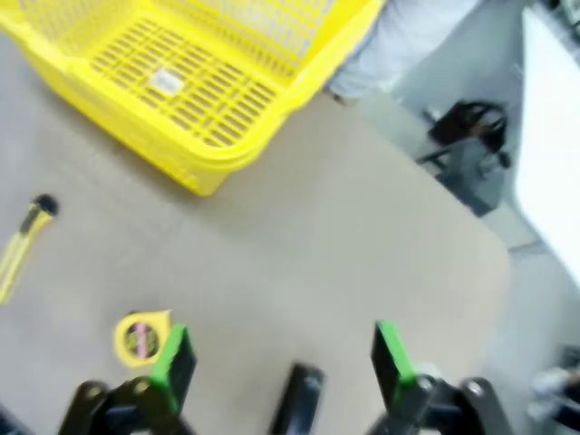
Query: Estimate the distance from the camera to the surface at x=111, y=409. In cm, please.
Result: 7.8
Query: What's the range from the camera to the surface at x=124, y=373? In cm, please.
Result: 30.0
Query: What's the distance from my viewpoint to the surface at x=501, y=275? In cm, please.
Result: 46.9
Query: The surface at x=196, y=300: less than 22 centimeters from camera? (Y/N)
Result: N
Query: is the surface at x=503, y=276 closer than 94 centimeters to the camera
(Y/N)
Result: Y
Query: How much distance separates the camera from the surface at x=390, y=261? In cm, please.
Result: 41.2
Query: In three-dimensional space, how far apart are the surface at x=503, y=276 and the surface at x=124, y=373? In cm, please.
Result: 56.8
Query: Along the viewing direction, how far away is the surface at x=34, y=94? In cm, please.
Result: 32.8
